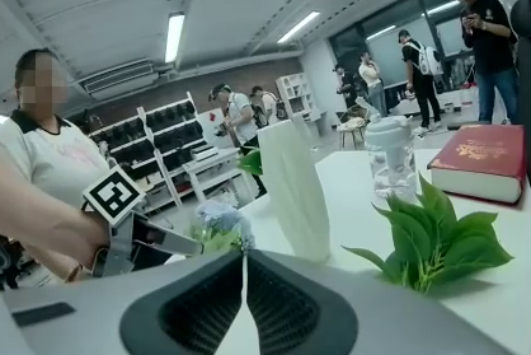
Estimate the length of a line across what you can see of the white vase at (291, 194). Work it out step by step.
True span ≈ 6.8 cm
Endpoints: (271, 201), (321, 185)
Span in the image = √((321 − 271)² + (201 − 185)²) = 52 px
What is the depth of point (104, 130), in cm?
313.6
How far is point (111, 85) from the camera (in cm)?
297.8
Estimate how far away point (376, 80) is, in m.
2.953
